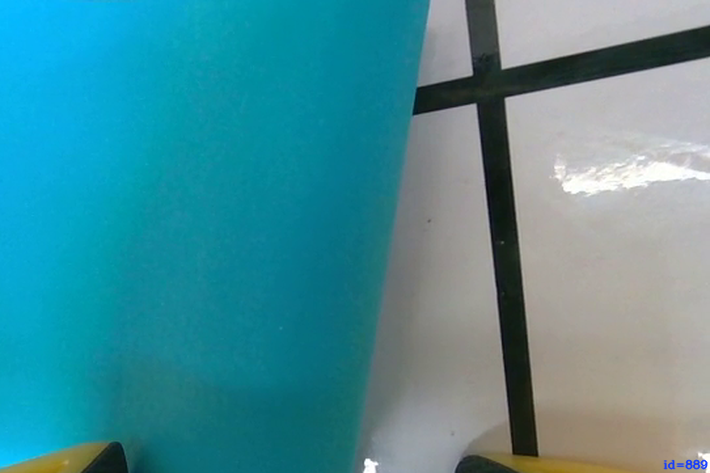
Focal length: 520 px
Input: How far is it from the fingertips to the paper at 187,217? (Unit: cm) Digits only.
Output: 4.8
